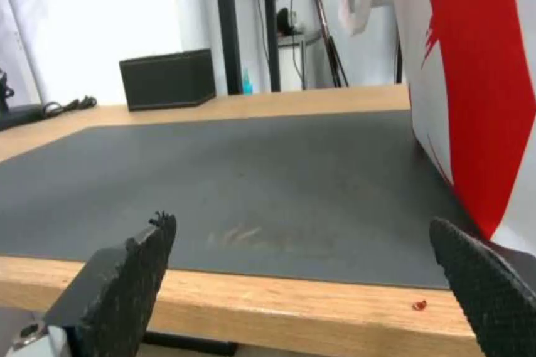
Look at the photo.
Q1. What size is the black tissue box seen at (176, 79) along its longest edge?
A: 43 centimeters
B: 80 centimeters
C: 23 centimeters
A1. C

